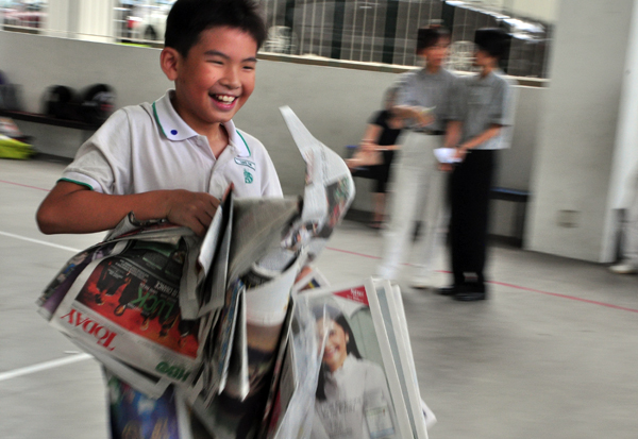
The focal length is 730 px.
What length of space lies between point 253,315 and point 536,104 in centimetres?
597

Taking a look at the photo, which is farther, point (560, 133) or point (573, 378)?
point (560, 133)

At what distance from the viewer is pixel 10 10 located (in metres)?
10.5

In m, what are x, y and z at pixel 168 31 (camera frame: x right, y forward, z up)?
(-0.26, 1.27, 0.33)

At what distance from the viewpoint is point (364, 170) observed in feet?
22.0

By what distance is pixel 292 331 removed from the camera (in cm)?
112

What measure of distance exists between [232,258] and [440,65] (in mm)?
3634

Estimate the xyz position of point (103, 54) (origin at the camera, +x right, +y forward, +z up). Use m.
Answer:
(-2.76, 9.38, 2.11)

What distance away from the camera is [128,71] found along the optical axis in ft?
29.9

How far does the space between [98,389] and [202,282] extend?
2.05 metres

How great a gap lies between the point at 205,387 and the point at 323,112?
22.1 feet

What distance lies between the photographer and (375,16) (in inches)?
297

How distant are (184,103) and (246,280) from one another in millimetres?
408

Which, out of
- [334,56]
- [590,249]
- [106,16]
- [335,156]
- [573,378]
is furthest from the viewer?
[106,16]

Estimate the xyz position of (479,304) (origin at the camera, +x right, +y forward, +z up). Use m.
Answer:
(0.97, 4.44, -0.52)

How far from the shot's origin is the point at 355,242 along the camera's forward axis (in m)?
6.00

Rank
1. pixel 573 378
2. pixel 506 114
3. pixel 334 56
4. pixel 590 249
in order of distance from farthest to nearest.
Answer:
pixel 334 56, pixel 590 249, pixel 506 114, pixel 573 378

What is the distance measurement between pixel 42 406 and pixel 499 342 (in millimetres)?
2239

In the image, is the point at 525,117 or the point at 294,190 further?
the point at 294,190

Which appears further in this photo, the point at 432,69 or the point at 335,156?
the point at 432,69

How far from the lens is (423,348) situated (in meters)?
3.60

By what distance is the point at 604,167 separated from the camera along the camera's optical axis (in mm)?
5723

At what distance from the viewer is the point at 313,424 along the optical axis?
1157 millimetres
